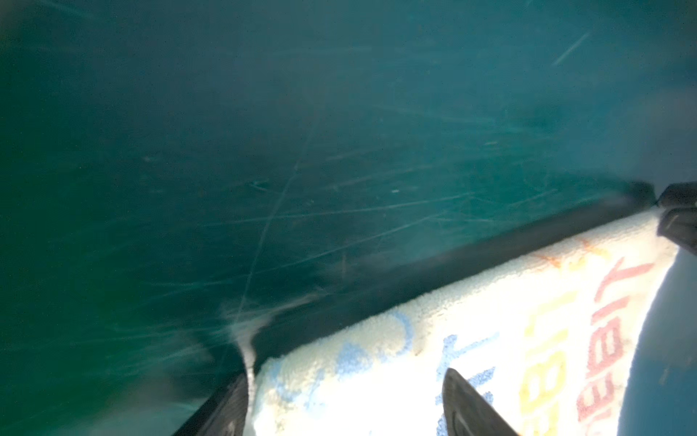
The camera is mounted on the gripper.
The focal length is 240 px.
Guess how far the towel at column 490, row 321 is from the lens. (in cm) Around 12.2 cm
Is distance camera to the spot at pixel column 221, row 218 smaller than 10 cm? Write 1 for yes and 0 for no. 1
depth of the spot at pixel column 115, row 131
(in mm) Around 70 mm
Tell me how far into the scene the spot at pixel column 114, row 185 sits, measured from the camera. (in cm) Around 7.3 cm
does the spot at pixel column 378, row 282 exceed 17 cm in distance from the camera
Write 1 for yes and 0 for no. 0
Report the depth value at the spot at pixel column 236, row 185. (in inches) Around 3.3 in
